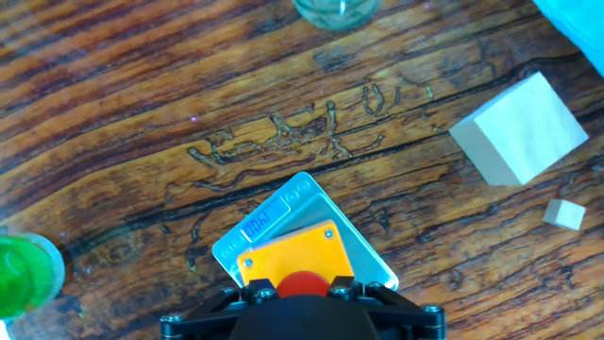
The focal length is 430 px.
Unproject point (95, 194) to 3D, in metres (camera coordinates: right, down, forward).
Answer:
(-0.184, 0.016, 0.375)

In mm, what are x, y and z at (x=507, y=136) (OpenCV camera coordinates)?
(144, -28, 306)

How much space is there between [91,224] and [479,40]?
1.226 ft

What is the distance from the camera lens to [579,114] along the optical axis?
366 mm

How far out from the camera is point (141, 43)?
0.377 metres

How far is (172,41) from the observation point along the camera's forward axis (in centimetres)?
37.6

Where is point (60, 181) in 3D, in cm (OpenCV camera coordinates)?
(-21.5, 0.5, 37.6)

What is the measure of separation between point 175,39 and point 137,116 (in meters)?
0.076

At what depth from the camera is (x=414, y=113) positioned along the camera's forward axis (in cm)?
37.0

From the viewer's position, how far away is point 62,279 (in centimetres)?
36.7

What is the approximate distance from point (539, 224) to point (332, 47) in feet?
0.764

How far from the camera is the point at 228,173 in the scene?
14.65 inches

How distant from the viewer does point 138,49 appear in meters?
0.377

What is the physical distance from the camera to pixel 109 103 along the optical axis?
377mm

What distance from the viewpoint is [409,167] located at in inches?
14.52

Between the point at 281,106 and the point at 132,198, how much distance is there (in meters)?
0.153

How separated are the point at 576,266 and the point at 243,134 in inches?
12.10

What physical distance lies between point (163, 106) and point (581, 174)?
1.199ft
